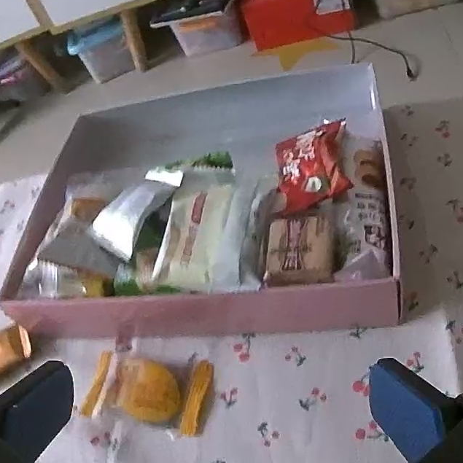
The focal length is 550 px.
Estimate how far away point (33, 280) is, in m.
0.338
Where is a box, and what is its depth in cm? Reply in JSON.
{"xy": [251, 117], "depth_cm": 42.7}
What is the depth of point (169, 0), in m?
1.109
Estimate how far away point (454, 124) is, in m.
0.369
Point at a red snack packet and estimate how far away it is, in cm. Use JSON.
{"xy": [308, 160], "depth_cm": 32.2}
